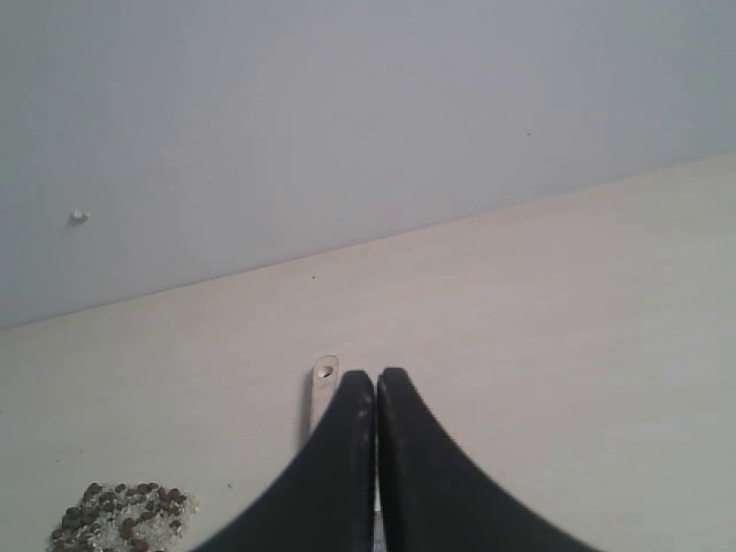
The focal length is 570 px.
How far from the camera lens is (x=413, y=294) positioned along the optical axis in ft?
1.82

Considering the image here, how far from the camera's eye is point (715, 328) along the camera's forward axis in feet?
1.33

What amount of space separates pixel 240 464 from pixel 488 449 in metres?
0.18

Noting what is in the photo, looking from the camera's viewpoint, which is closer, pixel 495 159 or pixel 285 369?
pixel 285 369

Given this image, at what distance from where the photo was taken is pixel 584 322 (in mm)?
449

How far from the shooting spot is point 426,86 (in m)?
0.59

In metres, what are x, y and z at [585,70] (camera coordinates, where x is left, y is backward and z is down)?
(-0.223, -0.579, -0.186)

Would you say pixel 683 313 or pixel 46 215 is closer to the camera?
pixel 683 313

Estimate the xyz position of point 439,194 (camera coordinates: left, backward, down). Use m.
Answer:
(-0.086, -0.658, -0.068)

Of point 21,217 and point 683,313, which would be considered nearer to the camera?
point 683,313

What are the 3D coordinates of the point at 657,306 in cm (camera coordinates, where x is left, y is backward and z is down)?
(-22.5, -44.1, 4.1)

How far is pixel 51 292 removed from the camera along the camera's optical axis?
30.10 inches

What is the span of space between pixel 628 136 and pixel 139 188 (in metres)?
0.56

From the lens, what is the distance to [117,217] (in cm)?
69.9

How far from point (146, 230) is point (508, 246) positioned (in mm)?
437

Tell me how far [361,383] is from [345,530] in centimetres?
4.4

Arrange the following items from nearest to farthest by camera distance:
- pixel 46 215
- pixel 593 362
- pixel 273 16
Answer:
pixel 593 362 < pixel 273 16 < pixel 46 215

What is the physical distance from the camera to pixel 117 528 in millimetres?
400

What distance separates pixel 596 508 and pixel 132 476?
0.34 m

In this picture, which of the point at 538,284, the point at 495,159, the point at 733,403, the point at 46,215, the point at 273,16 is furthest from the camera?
the point at 46,215

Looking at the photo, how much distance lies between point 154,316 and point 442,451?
0.64m

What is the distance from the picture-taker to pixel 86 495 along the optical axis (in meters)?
0.44

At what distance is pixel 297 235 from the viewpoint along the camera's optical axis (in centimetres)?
69.7
